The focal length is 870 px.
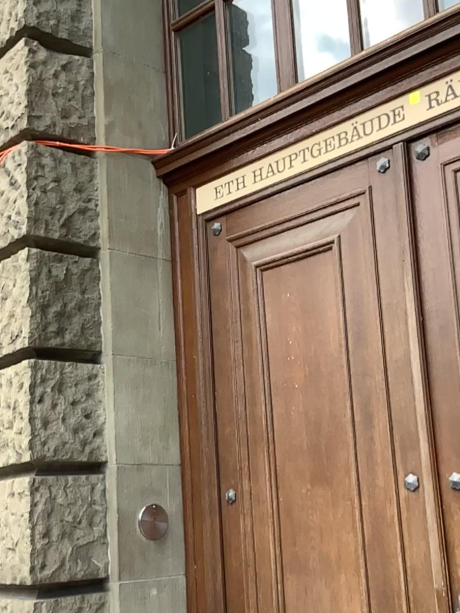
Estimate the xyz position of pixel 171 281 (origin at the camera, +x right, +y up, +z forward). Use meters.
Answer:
(-0.29, 0.12, 4.31)

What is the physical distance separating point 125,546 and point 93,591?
9.5 inches

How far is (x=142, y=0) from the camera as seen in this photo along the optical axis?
460 centimetres

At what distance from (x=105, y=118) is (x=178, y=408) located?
56.6 inches

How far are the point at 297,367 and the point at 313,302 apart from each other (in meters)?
0.29

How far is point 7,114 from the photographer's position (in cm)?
431

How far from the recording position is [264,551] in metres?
3.70

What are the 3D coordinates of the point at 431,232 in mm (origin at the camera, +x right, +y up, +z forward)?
(766, 277, 3354)

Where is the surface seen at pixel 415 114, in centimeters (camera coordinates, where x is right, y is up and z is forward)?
(72, 74, 346)

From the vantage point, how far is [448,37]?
334 cm

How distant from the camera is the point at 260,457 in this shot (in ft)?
12.4

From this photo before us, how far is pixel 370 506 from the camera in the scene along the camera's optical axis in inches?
132

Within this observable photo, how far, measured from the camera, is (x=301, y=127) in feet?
12.6

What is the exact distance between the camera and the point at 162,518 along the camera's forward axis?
157 inches

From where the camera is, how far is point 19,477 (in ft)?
12.3

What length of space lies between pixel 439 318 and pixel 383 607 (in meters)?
1.12
